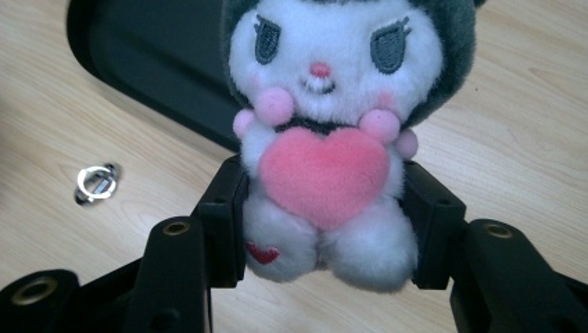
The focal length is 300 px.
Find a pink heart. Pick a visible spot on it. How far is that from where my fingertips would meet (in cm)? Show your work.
Where the fingertips would meet: at (317, 183), depth ~ 11.2 cm
Pink heart: at (322, 169), depth ~ 7.0 cm
Ahead = object depth - fingertip depth = 7.0 - 11.2 = -4.2 cm
Right of the fingertips ~ -0.2 cm
Down from the fingertips ~ -0.6 cm
Total distance = sqrt(ahead**2 + right**2 + down**2) = sqrt((-4.2)**2 + (-0.2)**2 + (-0.6)**2) = 4.2 cm
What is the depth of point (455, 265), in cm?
7.3
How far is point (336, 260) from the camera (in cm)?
7.6
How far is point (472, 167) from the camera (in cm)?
26.6
